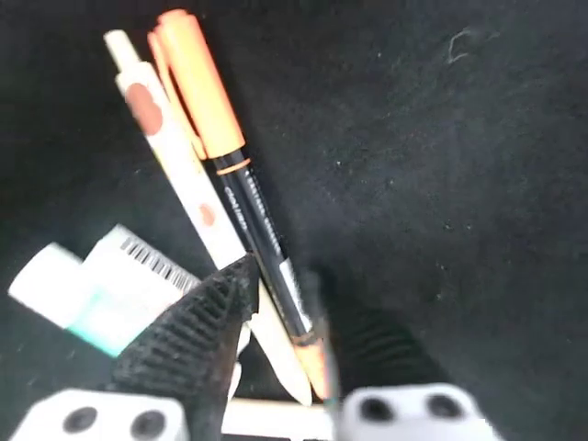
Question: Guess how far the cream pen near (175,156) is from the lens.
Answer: 13.1 cm

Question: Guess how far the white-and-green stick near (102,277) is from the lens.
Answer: 14.1 cm

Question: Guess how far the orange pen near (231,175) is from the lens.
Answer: 13.4 cm

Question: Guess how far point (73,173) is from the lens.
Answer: 14.0 cm

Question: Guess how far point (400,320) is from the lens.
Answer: 15.8 cm

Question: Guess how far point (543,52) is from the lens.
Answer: 12.7 cm

